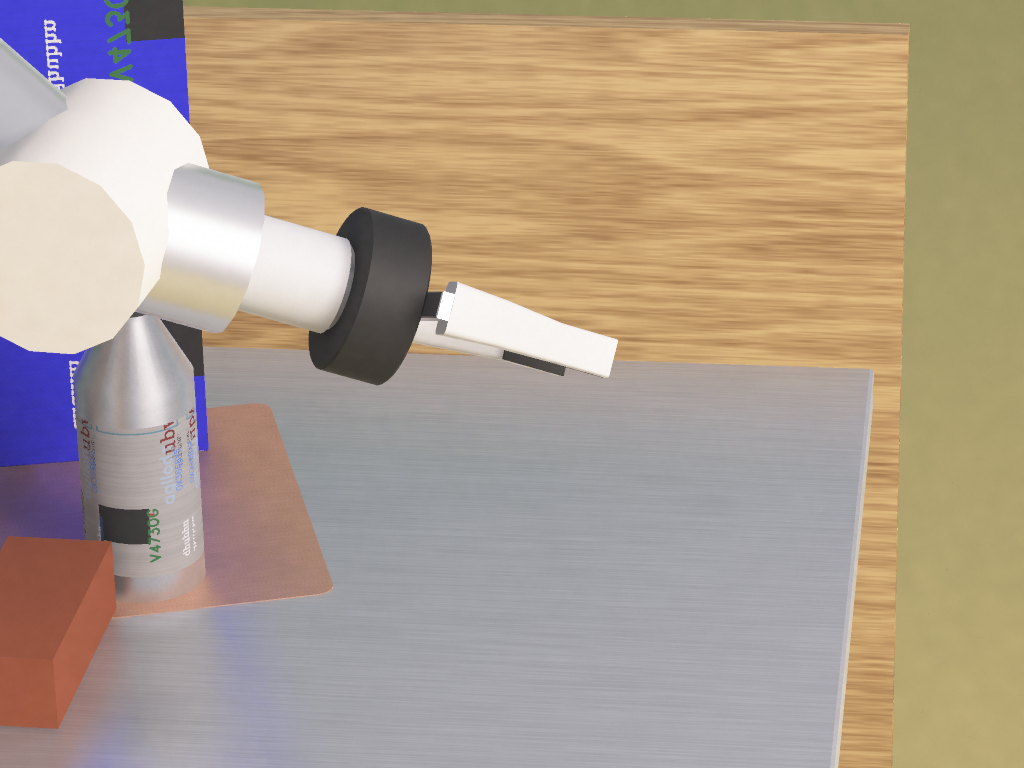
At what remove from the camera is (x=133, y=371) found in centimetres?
208.1

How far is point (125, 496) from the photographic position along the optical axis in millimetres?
2104

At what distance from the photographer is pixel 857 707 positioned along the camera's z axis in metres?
2.72

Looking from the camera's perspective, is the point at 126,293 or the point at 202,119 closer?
the point at 126,293

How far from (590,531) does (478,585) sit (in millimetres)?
84

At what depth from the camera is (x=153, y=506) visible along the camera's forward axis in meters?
2.11

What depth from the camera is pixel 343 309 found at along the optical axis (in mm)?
1735

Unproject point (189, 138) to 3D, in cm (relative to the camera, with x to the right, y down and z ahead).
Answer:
(-13.6, -10.4, 173.0)

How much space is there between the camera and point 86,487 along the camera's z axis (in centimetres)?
211.8

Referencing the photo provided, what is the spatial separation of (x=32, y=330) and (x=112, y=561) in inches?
17.31

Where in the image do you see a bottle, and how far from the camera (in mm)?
[141, 460], 2095 mm

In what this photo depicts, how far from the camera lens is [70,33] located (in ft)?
7.13

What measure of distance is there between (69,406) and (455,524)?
9.13 inches

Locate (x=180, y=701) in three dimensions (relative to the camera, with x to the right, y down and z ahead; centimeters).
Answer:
(-16.5, 15.8, 203.8)

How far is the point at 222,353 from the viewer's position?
2.41 metres

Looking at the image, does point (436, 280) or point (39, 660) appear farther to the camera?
point (436, 280)

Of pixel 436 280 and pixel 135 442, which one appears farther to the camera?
pixel 436 280

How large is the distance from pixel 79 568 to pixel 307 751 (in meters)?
0.17
